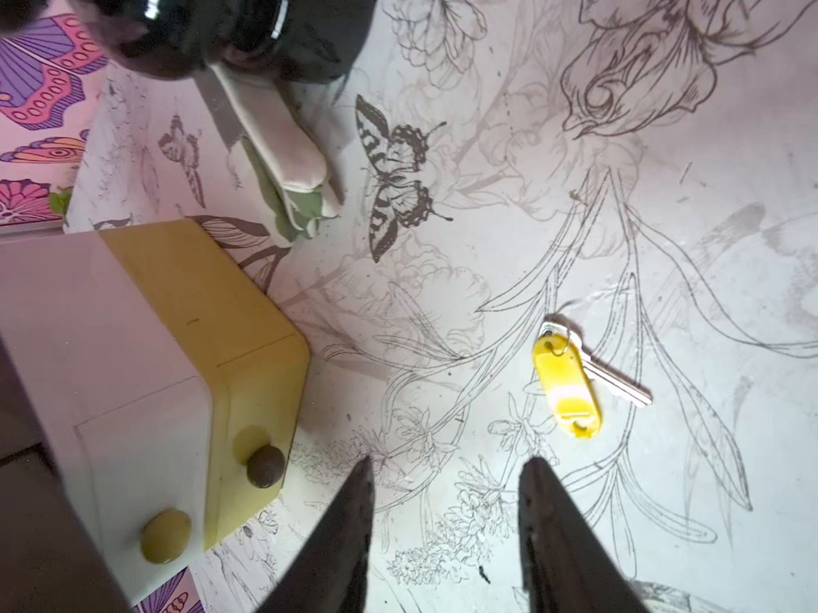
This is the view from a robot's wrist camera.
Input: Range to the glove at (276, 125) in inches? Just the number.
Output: 8.2
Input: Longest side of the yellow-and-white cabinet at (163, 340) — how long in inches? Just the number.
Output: 10.1
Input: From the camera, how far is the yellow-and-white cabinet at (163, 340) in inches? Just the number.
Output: 10.3
